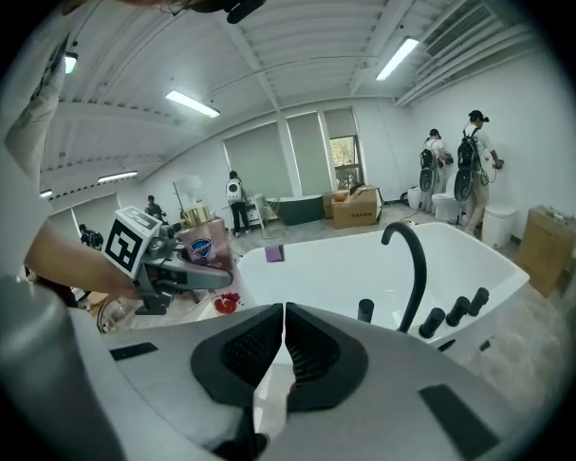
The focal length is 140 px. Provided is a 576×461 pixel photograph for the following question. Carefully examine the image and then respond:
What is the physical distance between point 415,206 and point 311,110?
3.312 meters

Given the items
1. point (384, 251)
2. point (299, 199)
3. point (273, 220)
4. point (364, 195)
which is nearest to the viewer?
point (384, 251)

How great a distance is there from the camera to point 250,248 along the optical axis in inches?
104.56

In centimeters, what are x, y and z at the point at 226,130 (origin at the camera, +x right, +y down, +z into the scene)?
(-162.5, -265.6, 316.0)

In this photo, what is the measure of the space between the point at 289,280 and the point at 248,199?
9.693 ft

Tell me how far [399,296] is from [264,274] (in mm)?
977

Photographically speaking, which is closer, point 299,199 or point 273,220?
point 299,199

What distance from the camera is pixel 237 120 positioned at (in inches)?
112.95

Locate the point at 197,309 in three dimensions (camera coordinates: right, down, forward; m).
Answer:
(-1.043, 0.924, 1.376)

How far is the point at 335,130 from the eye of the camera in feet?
10.130

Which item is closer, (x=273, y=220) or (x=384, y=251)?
(x=384, y=251)

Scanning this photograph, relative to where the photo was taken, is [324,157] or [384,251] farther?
[324,157]

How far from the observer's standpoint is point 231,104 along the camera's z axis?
2.335m

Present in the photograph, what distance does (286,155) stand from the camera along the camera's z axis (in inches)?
132.94

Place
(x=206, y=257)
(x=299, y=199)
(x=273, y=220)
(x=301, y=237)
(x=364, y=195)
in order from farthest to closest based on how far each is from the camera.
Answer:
(x=273, y=220) → (x=299, y=199) → (x=301, y=237) → (x=364, y=195) → (x=206, y=257)

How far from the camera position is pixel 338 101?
2.714m

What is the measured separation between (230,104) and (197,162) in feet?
6.343

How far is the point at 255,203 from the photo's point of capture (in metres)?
3.439

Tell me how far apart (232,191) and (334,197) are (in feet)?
7.974

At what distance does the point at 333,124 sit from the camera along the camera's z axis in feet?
9.963

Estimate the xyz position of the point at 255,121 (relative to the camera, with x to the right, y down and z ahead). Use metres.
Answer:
(-0.810, -2.762, 3.076)

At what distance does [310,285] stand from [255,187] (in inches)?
132.27

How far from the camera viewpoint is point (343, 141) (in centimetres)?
322.0
